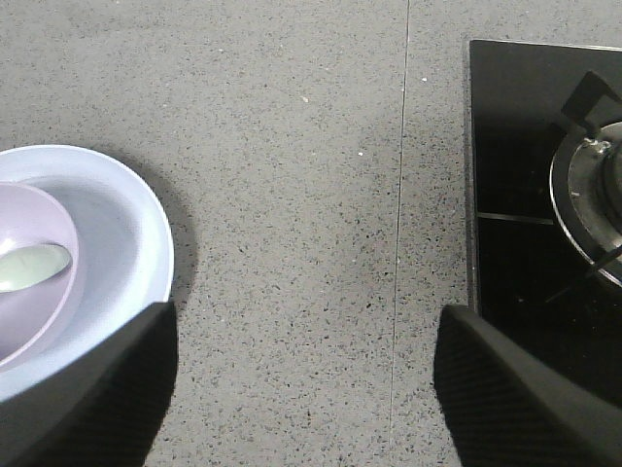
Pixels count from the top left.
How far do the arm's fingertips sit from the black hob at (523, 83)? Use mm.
418 mm in a straight line.
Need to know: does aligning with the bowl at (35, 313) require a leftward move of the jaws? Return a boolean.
True
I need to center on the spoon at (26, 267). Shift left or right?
Left, no doubt.
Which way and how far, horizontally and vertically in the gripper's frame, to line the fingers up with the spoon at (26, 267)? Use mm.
It's 196 mm left and 81 mm down.
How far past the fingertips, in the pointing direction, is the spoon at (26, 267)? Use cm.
I'd say 20.3 cm.
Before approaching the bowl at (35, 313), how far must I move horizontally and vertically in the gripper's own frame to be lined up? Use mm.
Move 196 mm left and 117 mm down.
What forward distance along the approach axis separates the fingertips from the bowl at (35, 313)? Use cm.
20.1 cm in the pointing direction.
